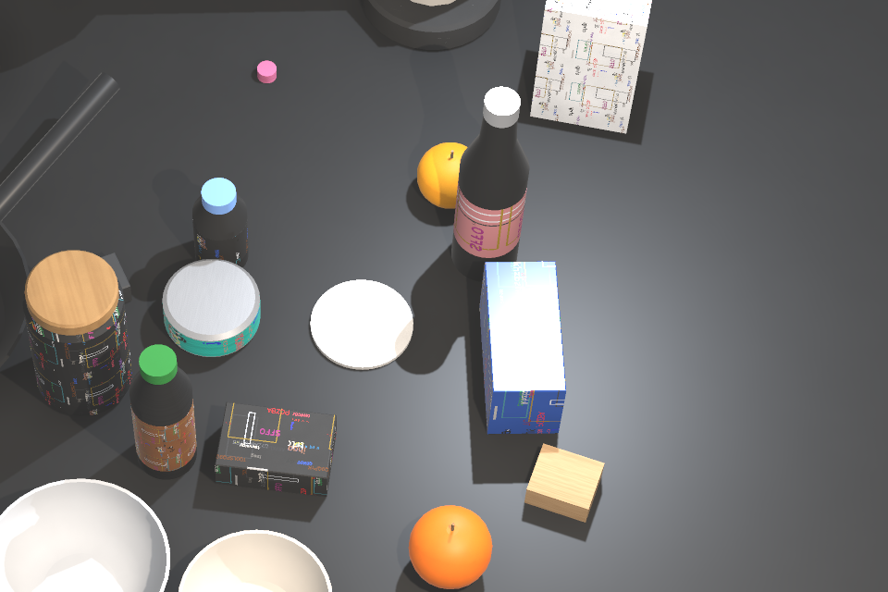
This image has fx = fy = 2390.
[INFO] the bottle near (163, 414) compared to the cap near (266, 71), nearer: The bottle
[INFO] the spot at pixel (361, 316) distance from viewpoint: 2.12 metres
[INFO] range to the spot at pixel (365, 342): 2.11 metres
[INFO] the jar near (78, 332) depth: 1.94 metres
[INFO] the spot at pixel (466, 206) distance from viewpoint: 2.07 metres
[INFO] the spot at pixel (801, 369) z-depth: 2.12 metres
